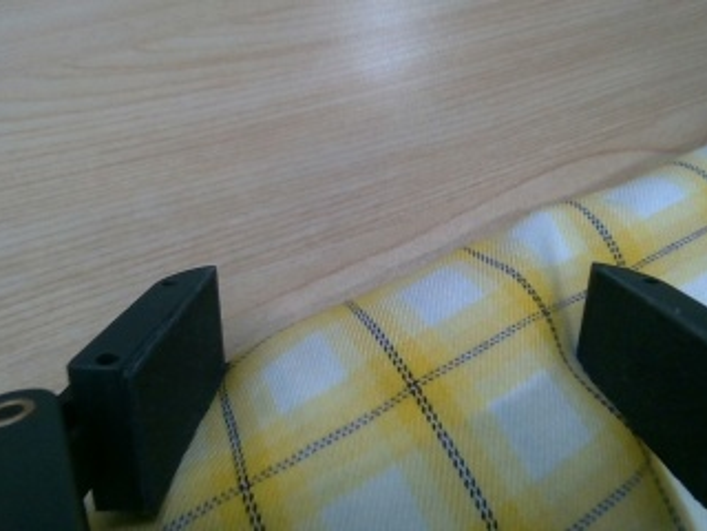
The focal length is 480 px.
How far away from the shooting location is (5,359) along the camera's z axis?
0.334 feet

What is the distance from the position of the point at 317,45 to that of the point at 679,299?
13.2 cm

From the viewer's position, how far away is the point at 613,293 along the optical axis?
7.9cm

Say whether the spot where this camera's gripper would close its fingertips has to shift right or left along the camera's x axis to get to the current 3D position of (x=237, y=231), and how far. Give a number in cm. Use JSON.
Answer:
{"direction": "left", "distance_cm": 3.8}

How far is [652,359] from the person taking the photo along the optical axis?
70 mm

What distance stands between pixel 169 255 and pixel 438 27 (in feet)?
0.397

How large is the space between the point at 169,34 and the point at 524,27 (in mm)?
123

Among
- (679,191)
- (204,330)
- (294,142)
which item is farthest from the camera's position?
(294,142)

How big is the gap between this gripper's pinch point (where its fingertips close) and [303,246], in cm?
2.5

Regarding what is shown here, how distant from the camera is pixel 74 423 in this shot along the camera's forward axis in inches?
2.44

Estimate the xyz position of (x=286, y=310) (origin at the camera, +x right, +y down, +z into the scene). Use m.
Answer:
(-0.016, 0.010, 0.111)

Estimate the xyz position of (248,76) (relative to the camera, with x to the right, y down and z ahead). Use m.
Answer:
(-0.033, -0.059, 0.149)

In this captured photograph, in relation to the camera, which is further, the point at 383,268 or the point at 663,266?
the point at 383,268

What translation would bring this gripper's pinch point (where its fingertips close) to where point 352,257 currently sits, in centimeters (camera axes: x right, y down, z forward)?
(-0.9, -0.9, 0.5)

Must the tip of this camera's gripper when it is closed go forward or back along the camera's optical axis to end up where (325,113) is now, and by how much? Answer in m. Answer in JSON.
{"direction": "forward", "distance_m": 0.030}

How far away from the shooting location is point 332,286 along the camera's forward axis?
115 mm

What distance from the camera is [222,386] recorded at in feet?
0.282

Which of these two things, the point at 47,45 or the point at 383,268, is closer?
the point at 383,268

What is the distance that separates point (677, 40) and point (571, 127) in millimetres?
67

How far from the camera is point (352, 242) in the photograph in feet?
0.397

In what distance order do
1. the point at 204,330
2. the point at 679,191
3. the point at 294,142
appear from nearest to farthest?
the point at 204,330, the point at 679,191, the point at 294,142

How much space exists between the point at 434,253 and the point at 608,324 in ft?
0.160

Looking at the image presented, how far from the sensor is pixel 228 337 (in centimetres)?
10.7

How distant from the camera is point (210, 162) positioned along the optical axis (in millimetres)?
132

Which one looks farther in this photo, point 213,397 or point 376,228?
point 376,228

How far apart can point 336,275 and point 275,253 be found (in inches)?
0.65

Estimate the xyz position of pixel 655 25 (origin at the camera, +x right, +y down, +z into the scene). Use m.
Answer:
(0.110, -0.088, 0.175)
